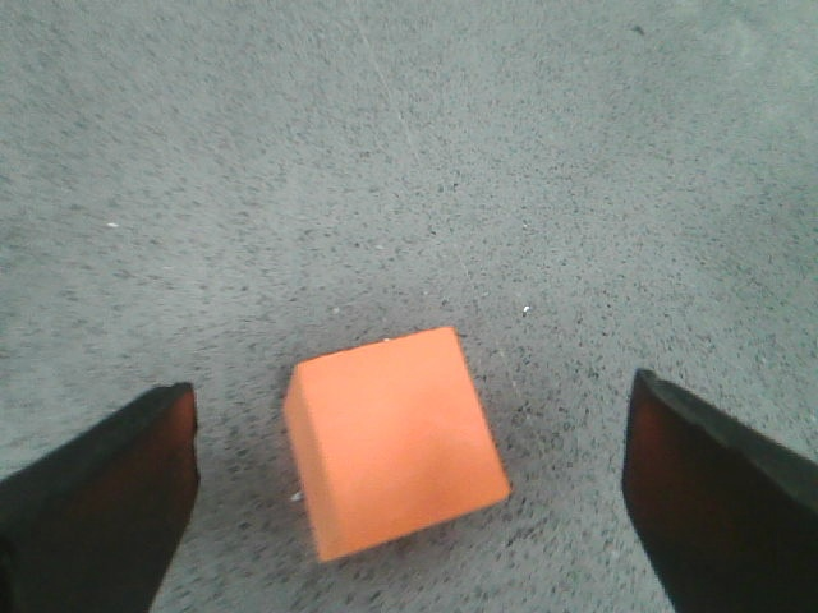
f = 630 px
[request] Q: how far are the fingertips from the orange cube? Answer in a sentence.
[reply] I'd put it at 3in.
